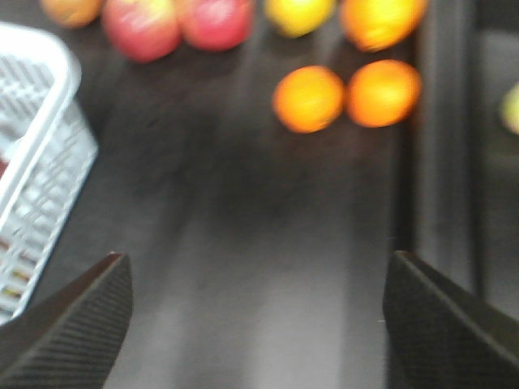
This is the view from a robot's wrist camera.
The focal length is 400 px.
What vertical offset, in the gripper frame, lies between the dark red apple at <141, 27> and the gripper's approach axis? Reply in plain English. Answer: 6.7 centimetres up in the wrist view.
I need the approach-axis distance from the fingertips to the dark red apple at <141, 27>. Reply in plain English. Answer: About 41.7 centimetres along the axis.
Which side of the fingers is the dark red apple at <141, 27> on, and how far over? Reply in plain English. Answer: It's 13.7 centimetres to the left.
